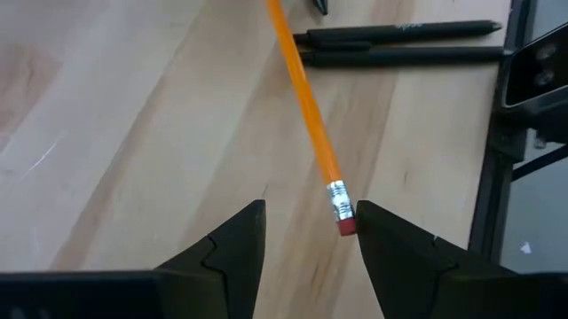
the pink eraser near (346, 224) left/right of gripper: Right.
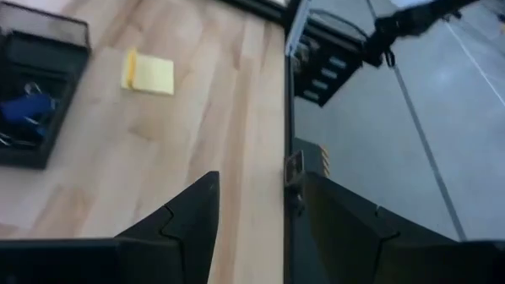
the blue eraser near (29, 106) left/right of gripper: Left.
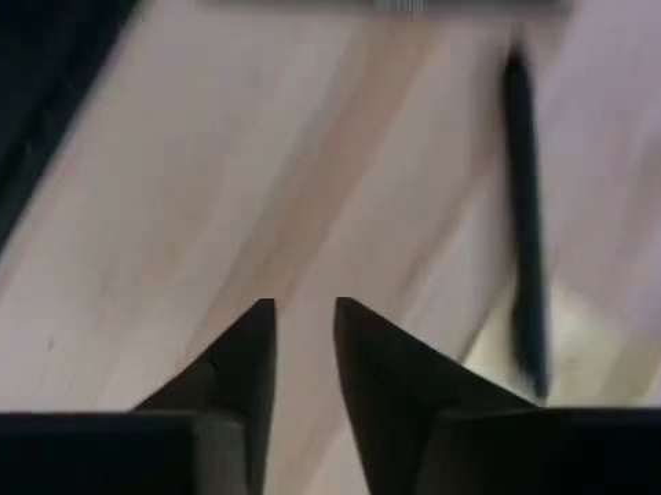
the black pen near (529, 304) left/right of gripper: Right.
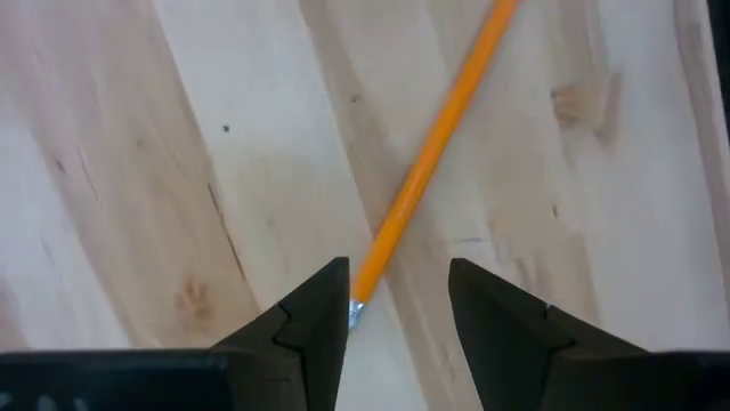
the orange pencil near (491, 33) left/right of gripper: Right.
